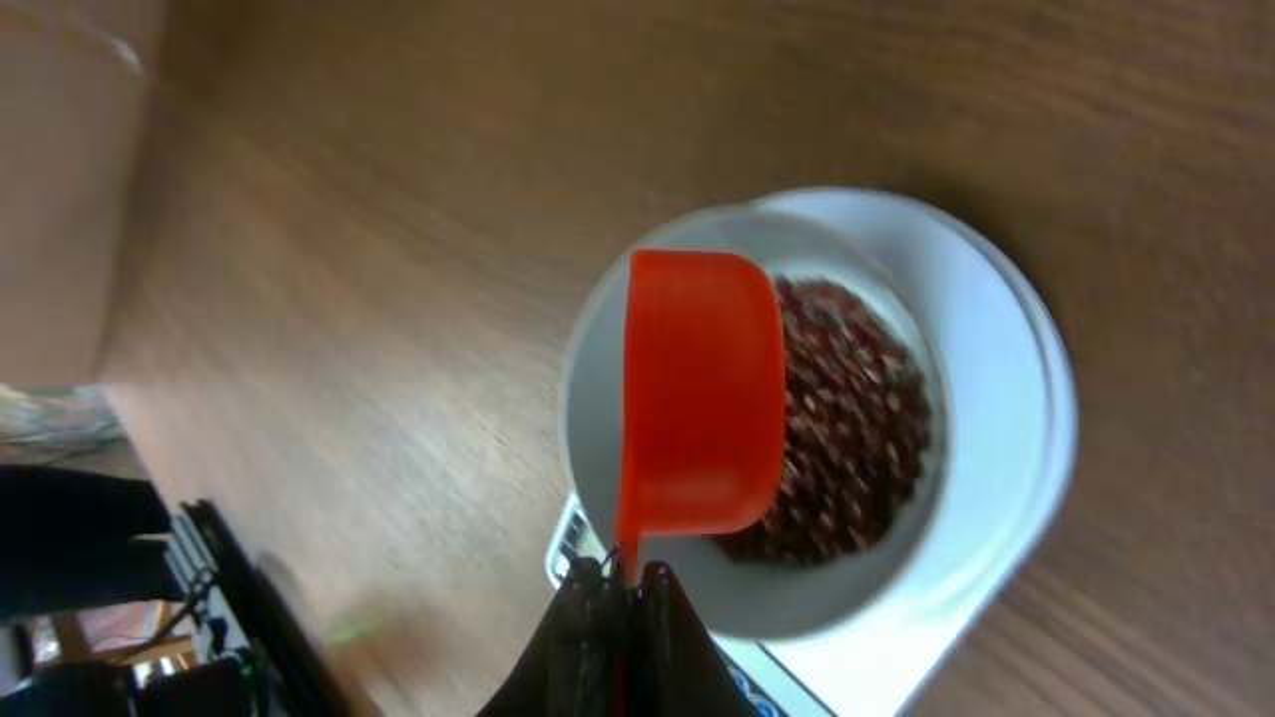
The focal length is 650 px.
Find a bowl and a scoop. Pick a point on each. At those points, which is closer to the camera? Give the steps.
Bowl: at (760, 600), depth ≈ 19.2 cm
Scoop: at (702, 469), depth ≈ 12.7 cm
Depths: 12.7 < 19.2
Closer: scoop
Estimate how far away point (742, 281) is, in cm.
13.5
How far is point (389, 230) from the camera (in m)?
0.430
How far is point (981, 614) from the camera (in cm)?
21.6
